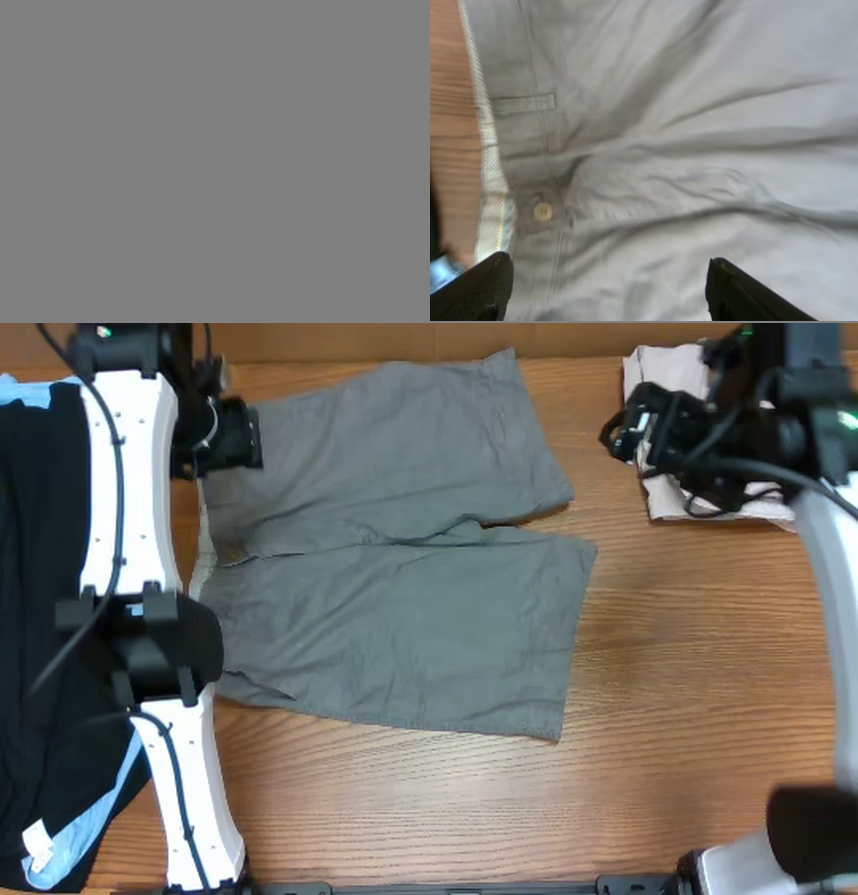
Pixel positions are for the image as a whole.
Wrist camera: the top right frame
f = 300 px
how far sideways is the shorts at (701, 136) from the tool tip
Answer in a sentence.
The lateral move that lines the hand up with the shorts at (701, 136) is 8.0 centimetres right.
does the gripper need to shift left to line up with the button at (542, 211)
Yep
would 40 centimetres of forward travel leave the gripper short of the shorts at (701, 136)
Nope
